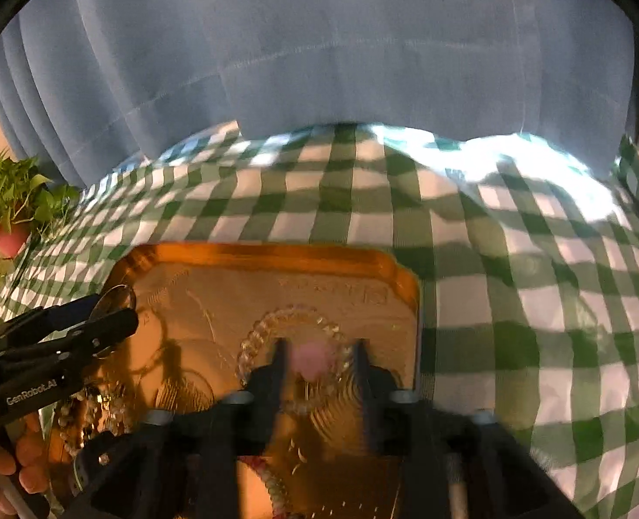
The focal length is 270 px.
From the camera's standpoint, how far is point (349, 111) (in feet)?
0.802

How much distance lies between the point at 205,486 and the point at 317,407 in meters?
0.089

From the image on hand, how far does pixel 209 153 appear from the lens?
340mm

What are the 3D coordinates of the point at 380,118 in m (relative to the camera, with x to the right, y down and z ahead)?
(0.061, -0.143, 0.240)

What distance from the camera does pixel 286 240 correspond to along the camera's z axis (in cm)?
19.7

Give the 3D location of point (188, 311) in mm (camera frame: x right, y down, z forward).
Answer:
(-94, 36, 174)

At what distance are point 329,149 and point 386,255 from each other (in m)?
0.166

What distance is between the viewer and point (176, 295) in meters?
0.186

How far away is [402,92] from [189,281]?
249mm

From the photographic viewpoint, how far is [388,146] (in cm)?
25.5

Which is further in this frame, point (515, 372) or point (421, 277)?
point (421, 277)

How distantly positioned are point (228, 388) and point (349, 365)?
0.070m

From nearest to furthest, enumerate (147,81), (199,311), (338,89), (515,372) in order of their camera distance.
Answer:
(515,372) → (199,311) → (338,89) → (147,81)

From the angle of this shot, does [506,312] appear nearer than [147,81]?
Yes

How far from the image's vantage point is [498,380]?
101 mm

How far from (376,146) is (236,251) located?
0.178 m

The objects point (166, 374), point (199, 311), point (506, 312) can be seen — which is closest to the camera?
point (506, 312)

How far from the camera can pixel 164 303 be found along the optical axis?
18.3cm

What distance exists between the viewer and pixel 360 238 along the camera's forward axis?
0.605ft

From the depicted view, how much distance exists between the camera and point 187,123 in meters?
0.336

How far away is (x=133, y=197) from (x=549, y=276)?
1.623ft

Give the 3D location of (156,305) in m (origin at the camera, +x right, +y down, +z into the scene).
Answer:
(-0.130, 0.035, 0.183)

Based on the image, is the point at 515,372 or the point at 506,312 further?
the point at 506,312
